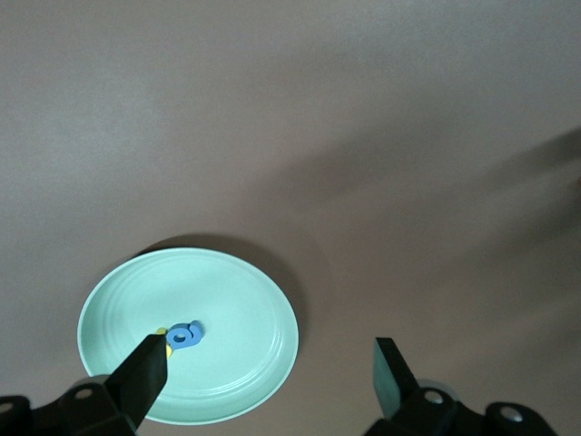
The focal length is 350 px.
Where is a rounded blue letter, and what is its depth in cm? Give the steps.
Location: (186, 335)
Opposite edges: (183, 323), (187, 347)
Span in pixels = √((187 - 183)² + (347 - 323)²) = 24 px
Real span ≈ 2.4 cm
Distance from the camera = focal length · real span / span in pixels = 350 · 2.4 / 24 = 35.0 cm
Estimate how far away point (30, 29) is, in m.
0.252
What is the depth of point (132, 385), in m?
0.118
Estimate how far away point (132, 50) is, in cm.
26.4
